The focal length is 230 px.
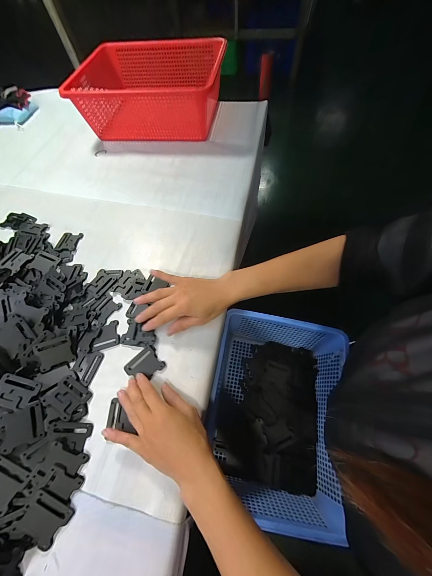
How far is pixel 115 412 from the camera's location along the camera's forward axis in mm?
325

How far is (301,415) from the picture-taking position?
43.0 cm

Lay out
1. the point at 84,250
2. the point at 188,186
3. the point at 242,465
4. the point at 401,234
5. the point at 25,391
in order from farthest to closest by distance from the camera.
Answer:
the point at 188,186 > the point at 84,250 > the point at 242,465 > the point at 25,391 > the point at 401,234

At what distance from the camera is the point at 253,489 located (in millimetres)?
379

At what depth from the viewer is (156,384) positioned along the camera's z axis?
0.337 meters

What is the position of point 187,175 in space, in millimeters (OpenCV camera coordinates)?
(-70, -274, 556)

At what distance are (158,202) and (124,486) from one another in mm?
500

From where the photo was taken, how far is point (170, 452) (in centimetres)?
25.8

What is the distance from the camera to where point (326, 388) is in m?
0.431

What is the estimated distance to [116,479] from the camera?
289 mm

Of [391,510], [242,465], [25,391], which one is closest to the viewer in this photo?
[391,510]

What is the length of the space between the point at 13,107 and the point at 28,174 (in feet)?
1.045

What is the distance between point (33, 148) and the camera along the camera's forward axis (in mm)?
694

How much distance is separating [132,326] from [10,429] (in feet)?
0.633

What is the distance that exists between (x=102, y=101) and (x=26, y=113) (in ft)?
1.353

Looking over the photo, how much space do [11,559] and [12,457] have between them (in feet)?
0.316

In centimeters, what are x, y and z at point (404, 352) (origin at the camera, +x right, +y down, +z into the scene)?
(16.5, 5.7, 19.9)

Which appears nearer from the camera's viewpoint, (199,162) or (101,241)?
(101,241)

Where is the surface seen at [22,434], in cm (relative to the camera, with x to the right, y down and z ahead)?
(-25.1, 19.0, 29.8)

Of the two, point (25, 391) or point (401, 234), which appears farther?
point (25, 391)

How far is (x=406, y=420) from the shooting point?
176mm

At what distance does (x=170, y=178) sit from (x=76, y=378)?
0.474 m
